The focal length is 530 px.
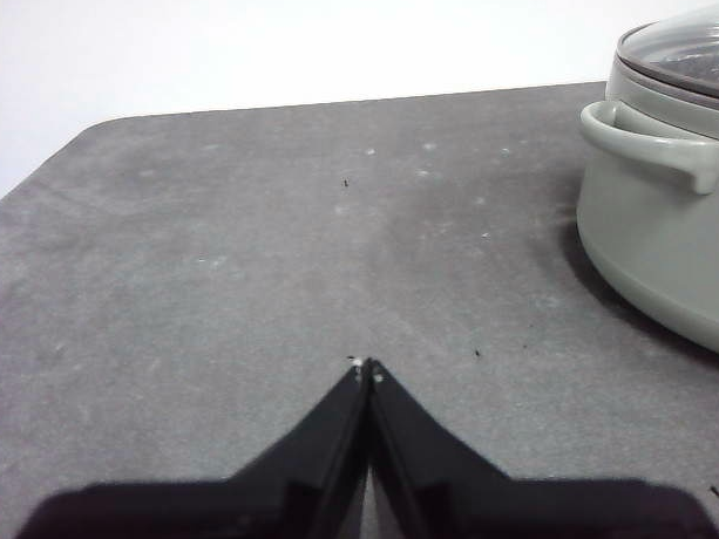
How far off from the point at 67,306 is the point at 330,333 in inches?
7.51

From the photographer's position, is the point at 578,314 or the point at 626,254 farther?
the point at 578,314

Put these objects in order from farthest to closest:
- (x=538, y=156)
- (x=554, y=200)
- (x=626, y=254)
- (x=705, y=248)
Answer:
1. (x=538, y=156)
2. (x=554, y=200)
3. (x=626, y=254)
4. (x=705, y=248)

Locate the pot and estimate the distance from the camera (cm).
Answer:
[664,248], 27.3 cm

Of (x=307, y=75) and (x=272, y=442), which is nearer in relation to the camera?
(x=272, y=442)

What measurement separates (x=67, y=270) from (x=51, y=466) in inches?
7.77

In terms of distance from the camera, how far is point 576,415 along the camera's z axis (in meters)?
0.268

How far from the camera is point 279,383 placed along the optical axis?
30.0cm

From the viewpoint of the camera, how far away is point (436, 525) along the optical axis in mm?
62

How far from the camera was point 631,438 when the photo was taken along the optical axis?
254 mm

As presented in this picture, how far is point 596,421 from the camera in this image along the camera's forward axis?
10.41 inches

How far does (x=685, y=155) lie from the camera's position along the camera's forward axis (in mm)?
234

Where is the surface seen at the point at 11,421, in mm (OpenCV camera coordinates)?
(-187, 82, 290)

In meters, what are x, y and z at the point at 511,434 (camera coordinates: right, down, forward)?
(0.075, 0.081, 0.262)

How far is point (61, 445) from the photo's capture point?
273 millimetres

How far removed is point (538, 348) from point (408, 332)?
77mm

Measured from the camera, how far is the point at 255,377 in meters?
0.304

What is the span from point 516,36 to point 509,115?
0.484 feet
